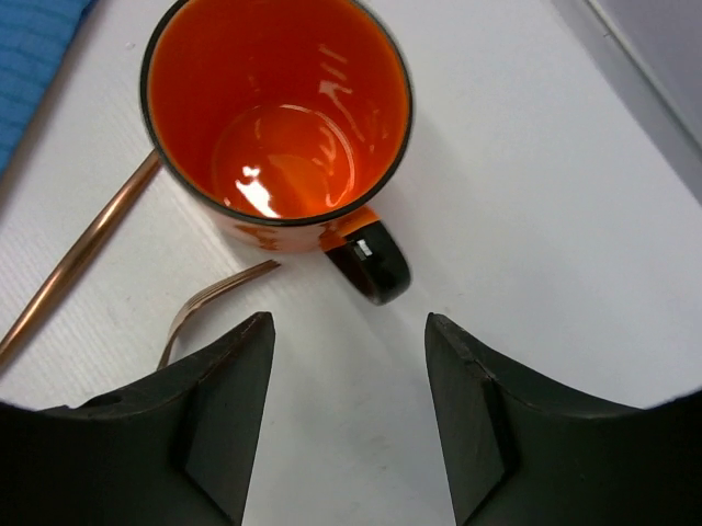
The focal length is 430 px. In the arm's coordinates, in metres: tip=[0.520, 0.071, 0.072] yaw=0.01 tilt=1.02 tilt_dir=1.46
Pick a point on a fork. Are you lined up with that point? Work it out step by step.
Fork: at (245, 276)
Going straight down, the gripper lands at: (325, 323)
Error right in the image ≈ -0.039 m
Error up in the image ≈ 0.023 m
Image right, in the arm's axes = (cos(yaw), sin(yaw)) = (cos(0.01), sin(0.01)) = (1.000, 0.010)
Image up, in the arm's axes = (-sin(yaw), cos(yaw)) = (-0.010, 1.000)
Move = error right × image right + error up × image up = -0.039 × (1.000, 0.010) + 0.023 × (-0.010, 1.000) = (-0.039, 0.023) m
New position = tip + move = (0.520, 0.071) + (-0.039, 0.023) = (0.481, 0.094) m
Length of the move = √((-0.039)² + 0.023²) = 0.045 m
Lined up (within 0.02 m)? 0.045 ≥ 0.02, so no
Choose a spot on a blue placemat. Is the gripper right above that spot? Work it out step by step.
Blue placemat: at (37, 27)
Going straight down, the gripper lands at: (325, 323)
Error right in the image ≈ -0.141 m
Error up in the image ≈ 0.143 m
Image right, in the arm's axes = (cos(yaw), sin(yaw)) = (cos(0.01), sin(0.01)) = (1.000, 0.010)
Image up, in the arm's axes = (-sin(yaw), cos(yaw)) = (-0.010, 1.000)
Move = error right × image right + error up × image up = -0.141 × (1.000, 0.010) + 0.143 × (-0.010, 1.000) = (-0.142, 0.142) m
New position = tip + move = (0.520, 0.071) + (-0.142, 0.142) = (0.378, 0.213) m
Length of the move = √((-0.142)² + 0.142²) = 0.201 m
Lined up (within 0.02 m)? 0.201 ≥ 0.02, so no
